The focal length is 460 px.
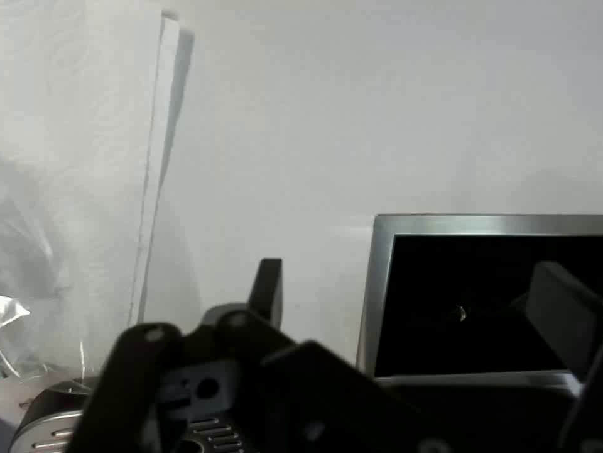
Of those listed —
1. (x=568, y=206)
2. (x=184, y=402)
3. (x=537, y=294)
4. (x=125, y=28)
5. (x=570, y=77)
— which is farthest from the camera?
(x=568, y=206)

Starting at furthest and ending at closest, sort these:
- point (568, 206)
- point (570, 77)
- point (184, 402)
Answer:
point (568, 206)
point (570, 77)
point (184, 402)

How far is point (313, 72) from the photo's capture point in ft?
0.933

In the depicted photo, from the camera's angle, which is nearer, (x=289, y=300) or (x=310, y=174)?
(x=310, y=174)

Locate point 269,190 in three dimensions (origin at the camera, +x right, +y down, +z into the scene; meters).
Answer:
(-0.022, -0.025, 0.321)

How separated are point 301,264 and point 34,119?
19.8cm

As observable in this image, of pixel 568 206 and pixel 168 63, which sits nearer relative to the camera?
pixel 168 63

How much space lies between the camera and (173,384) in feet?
0.342

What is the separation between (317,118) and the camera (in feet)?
0.978

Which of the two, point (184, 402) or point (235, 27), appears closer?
point (184, 402)

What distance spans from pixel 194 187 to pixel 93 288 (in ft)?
0.370

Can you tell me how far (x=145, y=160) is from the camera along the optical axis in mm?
303

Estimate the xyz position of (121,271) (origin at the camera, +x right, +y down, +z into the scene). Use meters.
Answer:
(-0.131, 0.033, 0.342)

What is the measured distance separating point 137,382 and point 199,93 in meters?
0.225

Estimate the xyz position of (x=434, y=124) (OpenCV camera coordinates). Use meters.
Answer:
(0.089, -0.068, 0.306)

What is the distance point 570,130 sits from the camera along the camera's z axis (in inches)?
12.41

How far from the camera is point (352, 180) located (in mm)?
322

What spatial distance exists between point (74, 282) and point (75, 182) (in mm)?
80

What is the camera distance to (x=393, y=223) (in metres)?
0.341

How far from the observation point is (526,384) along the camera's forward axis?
1.449 feet

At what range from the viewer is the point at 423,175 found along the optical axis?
1.062ft

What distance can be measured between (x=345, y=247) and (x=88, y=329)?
208mm

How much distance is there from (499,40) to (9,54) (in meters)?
0.288
